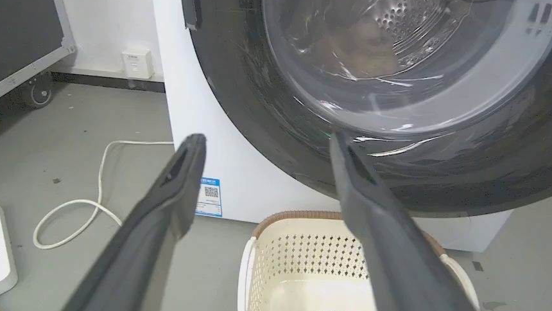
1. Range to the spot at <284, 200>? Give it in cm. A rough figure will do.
61 cm
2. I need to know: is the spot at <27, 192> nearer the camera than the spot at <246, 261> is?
No
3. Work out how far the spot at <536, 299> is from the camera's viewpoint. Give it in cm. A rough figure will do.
60 cm
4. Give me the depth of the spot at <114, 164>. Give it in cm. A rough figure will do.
84 cm
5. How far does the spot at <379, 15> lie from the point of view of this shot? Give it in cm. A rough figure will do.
41 cm
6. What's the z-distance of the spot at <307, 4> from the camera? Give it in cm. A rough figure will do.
41 cm
